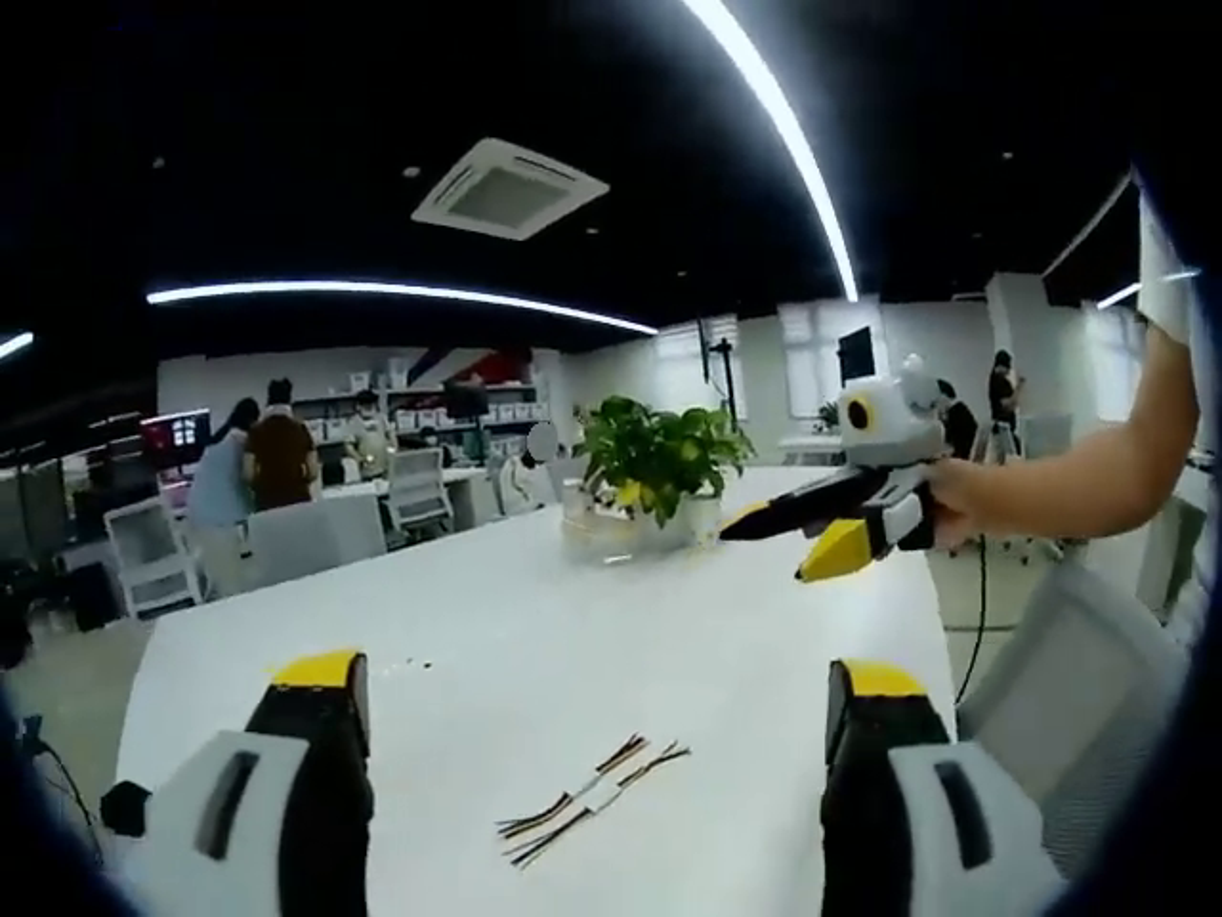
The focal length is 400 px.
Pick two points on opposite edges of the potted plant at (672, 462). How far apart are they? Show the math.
True span ~ 34.8 cm
Edge pixels: (582, 420), (724, 486)
Span in pixels = sqrt((724 - 582)**2 + (486 - 420)**2) = 157 px
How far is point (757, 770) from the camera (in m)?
0.251
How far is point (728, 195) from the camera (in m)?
2.510
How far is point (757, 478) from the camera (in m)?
1.625
